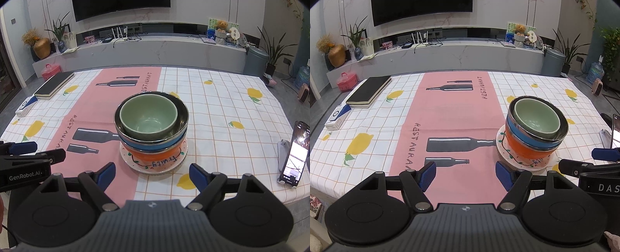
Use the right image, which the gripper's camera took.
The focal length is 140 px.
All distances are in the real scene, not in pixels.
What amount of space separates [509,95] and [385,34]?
1830 millimetres

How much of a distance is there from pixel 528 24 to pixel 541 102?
1.74 meters

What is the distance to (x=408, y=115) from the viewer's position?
0.42m

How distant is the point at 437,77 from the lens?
585 mm

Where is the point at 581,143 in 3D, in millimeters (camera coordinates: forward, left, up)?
(340, -362, -43)

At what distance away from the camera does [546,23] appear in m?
1.27

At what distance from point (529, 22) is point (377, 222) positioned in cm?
203.4

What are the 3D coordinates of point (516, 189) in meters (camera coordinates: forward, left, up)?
(0.075, -0.029, -0.034)

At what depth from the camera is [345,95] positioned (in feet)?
4.31

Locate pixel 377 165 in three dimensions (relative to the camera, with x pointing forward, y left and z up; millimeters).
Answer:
(294, 211, -85)

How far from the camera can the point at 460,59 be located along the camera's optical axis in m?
1.47

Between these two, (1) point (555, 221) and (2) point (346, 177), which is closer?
(1) point (555, 221)

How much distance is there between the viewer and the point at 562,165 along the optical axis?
142mm

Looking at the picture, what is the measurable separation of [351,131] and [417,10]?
153.1 centimetres

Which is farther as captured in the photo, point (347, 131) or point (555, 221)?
point (347, 131)

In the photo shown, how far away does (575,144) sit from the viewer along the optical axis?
1.112ft

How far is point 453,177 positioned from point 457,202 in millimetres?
55

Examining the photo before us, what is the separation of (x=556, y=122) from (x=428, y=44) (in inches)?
63.08

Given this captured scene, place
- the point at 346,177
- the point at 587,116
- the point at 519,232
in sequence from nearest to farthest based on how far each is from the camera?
1. the point at 519,232
2. the point at 346,177
3. the point at 587,116

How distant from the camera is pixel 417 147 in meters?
0.33

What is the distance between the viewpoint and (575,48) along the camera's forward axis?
1.26 m

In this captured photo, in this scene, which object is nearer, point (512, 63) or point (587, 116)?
point (587, 116)

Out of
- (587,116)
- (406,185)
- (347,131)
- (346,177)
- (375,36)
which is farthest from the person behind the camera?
(375,36)
